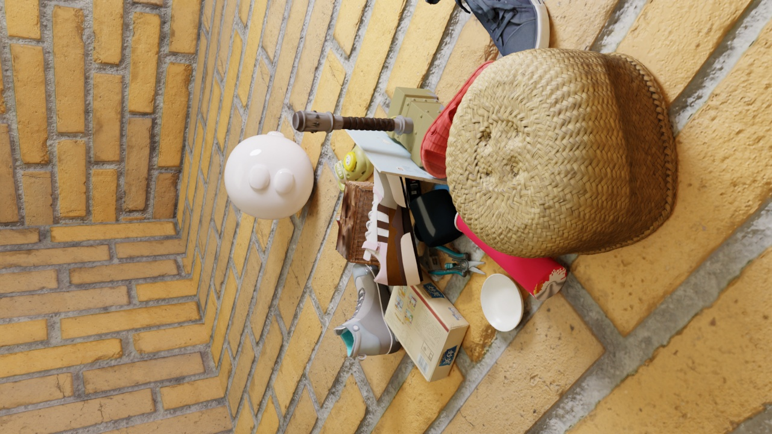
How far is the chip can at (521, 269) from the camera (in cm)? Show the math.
Opposite edges: (456, 214), (557, 292)
Actual span across the line of sight ≈ 22.1 cm
Span in the image = √((557 - 456)² + (292 - 214)²) = 128 px
Focal length ≈ 550 px
Distance from the camera = focal length · actual span / span in the image = 550 · 22.1 / 128 = 95.0 cm
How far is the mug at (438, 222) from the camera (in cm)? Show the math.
Opposite edges: (428, 191), (442, 245)
Actual span across the line of sight ≈ 11.3 cm
Span in the image = √((442 - 428)² + (245 - 191)²) = 56 px
Distance from the camera = focal length · actual span / span in the image = 550 · 11.3 / 56 = 111.0 cm
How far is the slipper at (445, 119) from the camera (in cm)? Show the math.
Opposite edges: (486, 61), (438, 178)
Actual span across the line of sight ≈ 22.7 cm
Span in the image = √((486 - 438)² + (178 - 61)²) = 126 px
Distance from the camera = focal length · actual span / span in the image = 550 · 22.7 / 126 = 99.1 cm
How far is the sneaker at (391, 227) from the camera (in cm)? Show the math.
Opposite edges: (375, 168), (396, 285)
Actual span across the line of sight ≈ 25.4 cm
Span in the image = √((396 - 375)² + (285 - 168)²) = 119 px
Distance from the camera = focal length · actual span / span in the image = 550 · 25.4 / 119 = 117.4 cm
